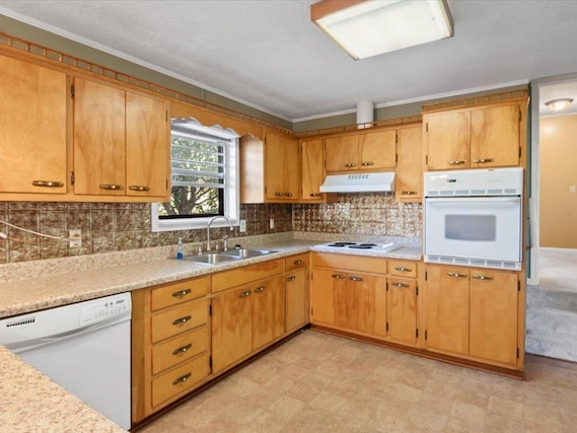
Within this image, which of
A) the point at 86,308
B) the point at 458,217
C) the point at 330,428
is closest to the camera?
the point at 86,308

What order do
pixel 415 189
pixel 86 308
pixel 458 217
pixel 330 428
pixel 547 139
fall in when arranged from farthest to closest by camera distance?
pixel 547 139 > pixel 415 189 > pixel 458 217 > pixel 330 428 > pixel 86 308

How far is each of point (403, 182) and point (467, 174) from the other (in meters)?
0.72

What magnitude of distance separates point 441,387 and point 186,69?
10.8 feet

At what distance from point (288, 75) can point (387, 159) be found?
1.30 meters

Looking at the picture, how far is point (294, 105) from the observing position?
3.98 metres

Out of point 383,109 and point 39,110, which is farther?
point 383,109

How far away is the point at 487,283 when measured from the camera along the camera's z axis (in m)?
2.73

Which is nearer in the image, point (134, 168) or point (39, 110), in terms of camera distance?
point (39, 110)

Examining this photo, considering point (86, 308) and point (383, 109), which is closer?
point (86, 308)

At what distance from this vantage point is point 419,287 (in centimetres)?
302

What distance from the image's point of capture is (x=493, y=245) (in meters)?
2.67

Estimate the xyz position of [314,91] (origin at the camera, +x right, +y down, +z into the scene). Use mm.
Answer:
(274, -1289, 3493)

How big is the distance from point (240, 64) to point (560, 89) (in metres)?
4.38

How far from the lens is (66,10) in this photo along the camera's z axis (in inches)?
81.4

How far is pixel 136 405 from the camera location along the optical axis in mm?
2028

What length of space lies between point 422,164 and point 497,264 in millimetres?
1071

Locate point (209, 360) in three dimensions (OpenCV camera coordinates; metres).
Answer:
(-0.58, 1.05, 2.49)

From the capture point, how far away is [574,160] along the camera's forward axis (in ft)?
19.3

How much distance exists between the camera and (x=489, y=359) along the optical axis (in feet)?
8.99

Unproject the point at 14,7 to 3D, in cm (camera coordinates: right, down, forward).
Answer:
(-162, -124, 204)

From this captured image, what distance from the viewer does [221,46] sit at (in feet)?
8.22

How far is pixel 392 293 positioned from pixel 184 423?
6.57 feet
